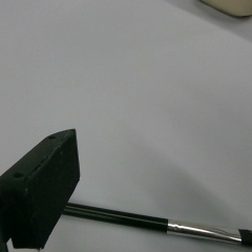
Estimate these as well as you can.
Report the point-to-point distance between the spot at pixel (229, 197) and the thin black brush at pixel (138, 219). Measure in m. 0.057
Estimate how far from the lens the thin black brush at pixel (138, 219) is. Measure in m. 0.134
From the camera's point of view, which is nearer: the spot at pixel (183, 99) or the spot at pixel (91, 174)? spot at pixel (91, 174)
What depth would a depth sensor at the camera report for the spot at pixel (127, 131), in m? 0.168
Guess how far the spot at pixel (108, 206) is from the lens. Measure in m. 0.141
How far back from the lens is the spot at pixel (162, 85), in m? 0.187
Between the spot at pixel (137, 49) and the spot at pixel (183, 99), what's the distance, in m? 0.071
